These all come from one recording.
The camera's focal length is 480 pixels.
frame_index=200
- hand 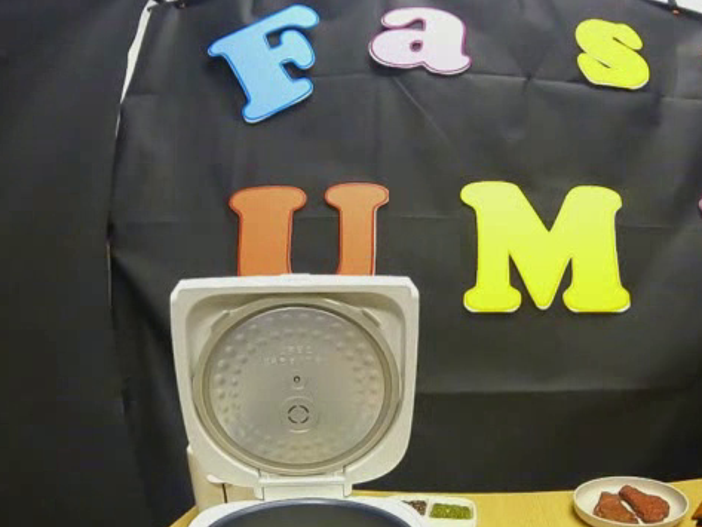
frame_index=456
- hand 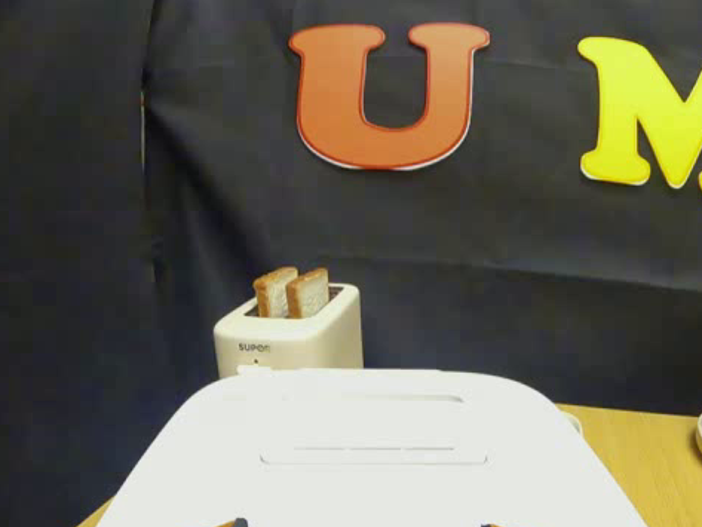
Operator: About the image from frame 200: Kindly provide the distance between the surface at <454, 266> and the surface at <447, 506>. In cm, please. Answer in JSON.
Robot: {"result_cm": 50.9}
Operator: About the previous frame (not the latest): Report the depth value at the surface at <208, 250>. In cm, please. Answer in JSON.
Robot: {"result_cm": 94.8}
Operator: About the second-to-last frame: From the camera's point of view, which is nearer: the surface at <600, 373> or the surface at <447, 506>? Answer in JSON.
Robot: {"result": "surface at <447, 506>"}
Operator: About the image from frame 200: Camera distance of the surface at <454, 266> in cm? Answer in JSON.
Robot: {"result_cm": 91.1}
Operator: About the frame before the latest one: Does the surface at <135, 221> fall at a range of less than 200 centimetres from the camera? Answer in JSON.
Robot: {"result": true}
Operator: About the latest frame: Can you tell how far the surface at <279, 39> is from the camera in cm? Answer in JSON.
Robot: {"result_cm": 73.1}
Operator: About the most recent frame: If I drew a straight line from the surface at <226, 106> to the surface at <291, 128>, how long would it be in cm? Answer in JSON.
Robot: {"result_cm": 13.0}
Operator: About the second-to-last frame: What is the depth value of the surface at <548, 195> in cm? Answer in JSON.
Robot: {"result_cm": 91.3}
